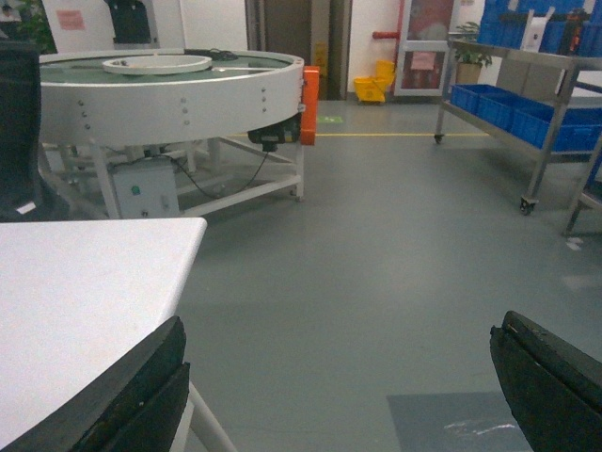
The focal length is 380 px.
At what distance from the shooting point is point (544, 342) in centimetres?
8.4

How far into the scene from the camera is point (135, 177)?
1.63m

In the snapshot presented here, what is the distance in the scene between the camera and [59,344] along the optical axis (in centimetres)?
42.9

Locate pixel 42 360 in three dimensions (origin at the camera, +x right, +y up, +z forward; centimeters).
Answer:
(-28.9, -13.5, 40.8)

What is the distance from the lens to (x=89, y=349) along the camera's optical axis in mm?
421

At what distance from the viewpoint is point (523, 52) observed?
2.32 m

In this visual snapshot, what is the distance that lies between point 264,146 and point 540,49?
6.140 feet

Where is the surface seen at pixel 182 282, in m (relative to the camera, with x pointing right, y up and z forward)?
(-0.182, -0.068, 0.538)

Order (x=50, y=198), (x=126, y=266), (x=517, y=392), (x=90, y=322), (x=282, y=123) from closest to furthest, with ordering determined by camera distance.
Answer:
(x=517, y=392) → (x=90, y=322) → (x=126, y=266) → (x=50, y=198) → (x=282, y=123)

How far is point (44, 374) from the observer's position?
39.2 cm

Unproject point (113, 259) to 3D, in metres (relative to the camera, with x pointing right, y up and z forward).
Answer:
(-0.299, -0.037, 0.574)

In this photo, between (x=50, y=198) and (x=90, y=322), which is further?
(x=50, y=198)

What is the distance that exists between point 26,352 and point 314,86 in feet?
6.33

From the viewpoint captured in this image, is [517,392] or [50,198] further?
[50,198]

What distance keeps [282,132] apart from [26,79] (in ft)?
3.93

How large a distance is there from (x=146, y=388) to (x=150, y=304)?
0.45 m

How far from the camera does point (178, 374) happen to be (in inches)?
3.56

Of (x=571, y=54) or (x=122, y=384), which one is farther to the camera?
(x=571, y=54)

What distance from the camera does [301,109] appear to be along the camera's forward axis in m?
2.05

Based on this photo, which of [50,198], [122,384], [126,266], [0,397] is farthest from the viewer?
[50,198]

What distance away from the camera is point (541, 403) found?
0.08 metres

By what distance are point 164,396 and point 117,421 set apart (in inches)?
0.60

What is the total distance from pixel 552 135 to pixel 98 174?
7.571 ft
